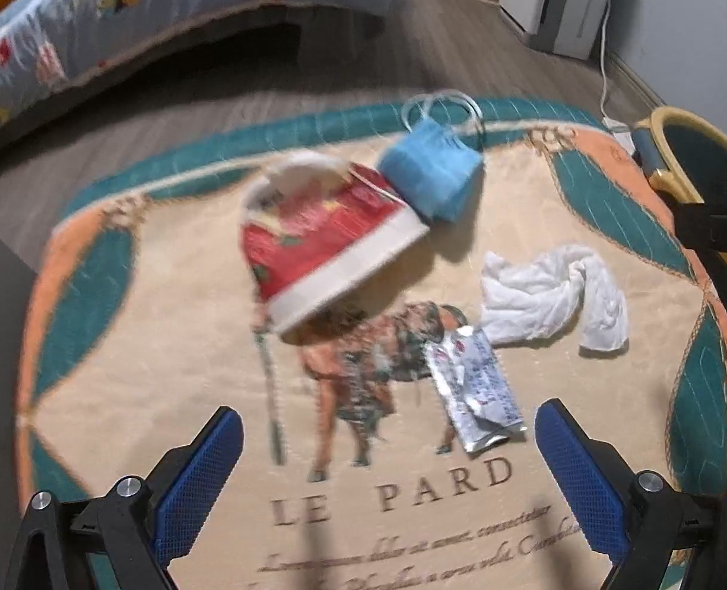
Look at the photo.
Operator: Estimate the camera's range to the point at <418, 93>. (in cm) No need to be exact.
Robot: Around 69 centimetres.
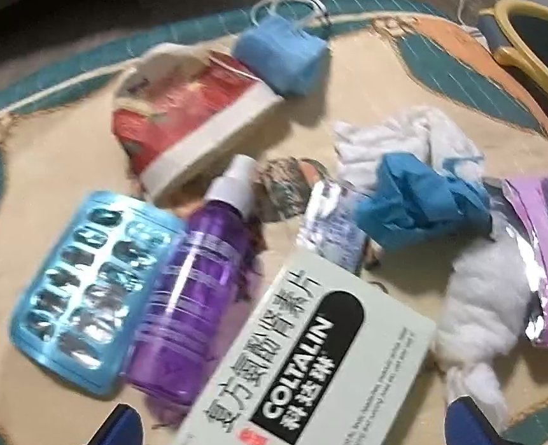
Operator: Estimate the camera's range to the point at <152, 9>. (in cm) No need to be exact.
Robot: Around 79 centimetres.
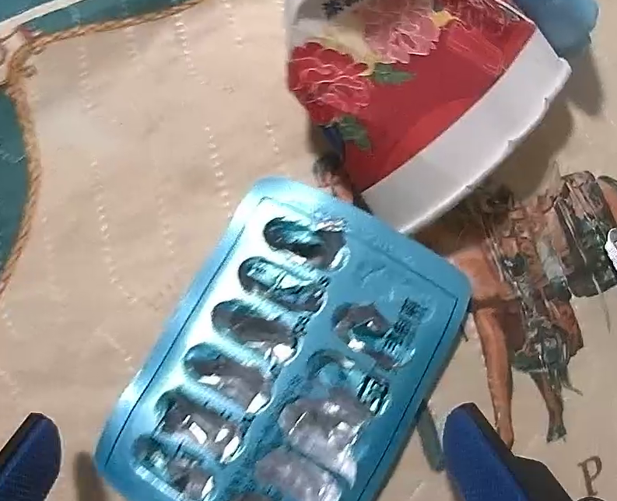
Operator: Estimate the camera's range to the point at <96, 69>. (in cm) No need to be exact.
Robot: Around 15 centimetres.
